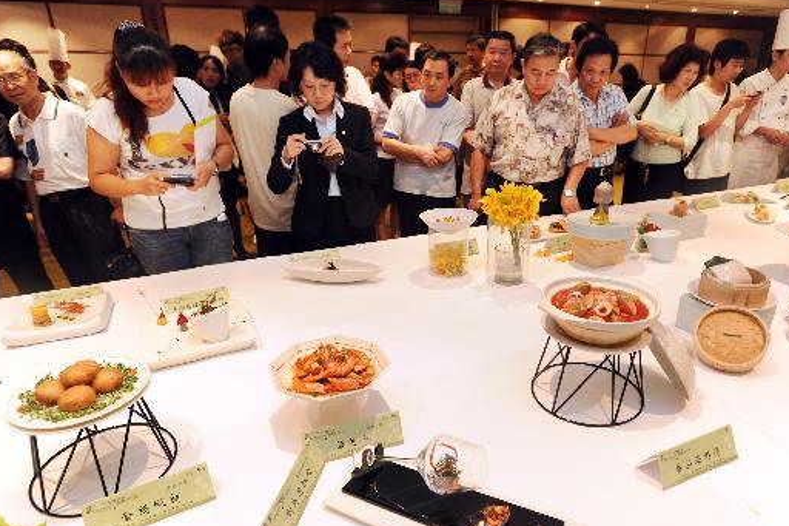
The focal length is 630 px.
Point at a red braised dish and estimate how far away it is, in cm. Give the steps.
Location: (600, 303)
Edge pixels: (552, 296), (649, 310)
Span in the image = sqrt((649 - 552)**2 + (310 - 296)**2) = 98 px
Physical span ~ 20.1 cm
Distance from the camera = focal length * physical span / span in the image = 630 * 20.1 / 98 = 129.2 cm
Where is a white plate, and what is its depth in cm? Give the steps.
Location: (80, 420)
Edge pixels: (5, 414), (151, 375)
Span in the image = sqrt((151 - 5)**2 + (414 - 375)**2) = 151 px
Physical span ~ 24.4 cm
Distance from the camera = focal length * physical span / span in the image = 630 * 24.4 / 151 = 101.8 cm
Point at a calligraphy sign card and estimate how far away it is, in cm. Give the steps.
Location: (148, 502)
Edge pixels: (85, 525), (211, 480)
Span in the image = sqrt((211 - 85)**2 + (525 - 480)**2) = 134 px
Physical span ~ 22.0 cm
Distance from the camera = focal length * physical span / span in the image = 630 * 22.0 / 134 = 103.4 cm
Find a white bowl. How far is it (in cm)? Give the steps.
Location: (597, 327)
Edge pixels: (538, 307), (658, 316)
Span in the image = sqrt((658 - 538)**2 + (316 - 307)**2) = 120 px
Physical span ~ 23.2 cm
Distance from the camera = focal length * physical span / span in the image = 630 * 23.2 / 120 = 121.8 cm
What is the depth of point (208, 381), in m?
1.399
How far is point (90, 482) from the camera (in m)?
1.112
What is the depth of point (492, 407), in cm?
130.1
